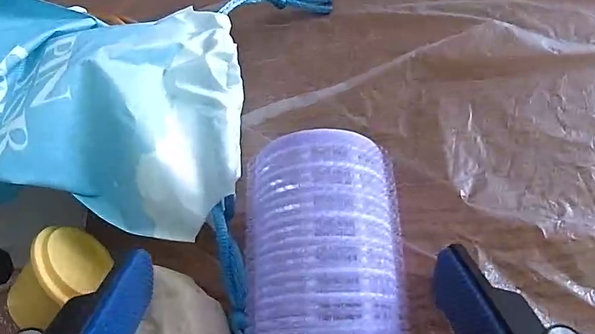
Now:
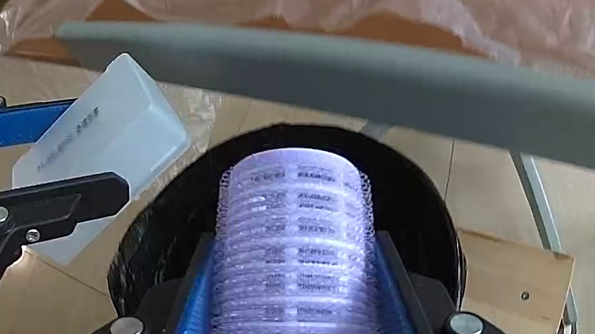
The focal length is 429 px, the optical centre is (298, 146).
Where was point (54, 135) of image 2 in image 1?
moved
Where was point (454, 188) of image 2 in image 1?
hidden
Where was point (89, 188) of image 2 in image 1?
moved
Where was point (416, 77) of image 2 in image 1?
out of view
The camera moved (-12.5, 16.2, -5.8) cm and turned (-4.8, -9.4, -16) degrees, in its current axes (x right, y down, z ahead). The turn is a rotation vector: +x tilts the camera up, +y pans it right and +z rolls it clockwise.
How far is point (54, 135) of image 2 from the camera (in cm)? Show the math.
Match in image 1: it moved, so can't triangulate
Estimated depth ≈ 15.6 cm
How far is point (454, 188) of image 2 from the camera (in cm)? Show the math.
Match in image 1: hidden, so can't triangulate
Estimated depth ≈ 91.2 cm
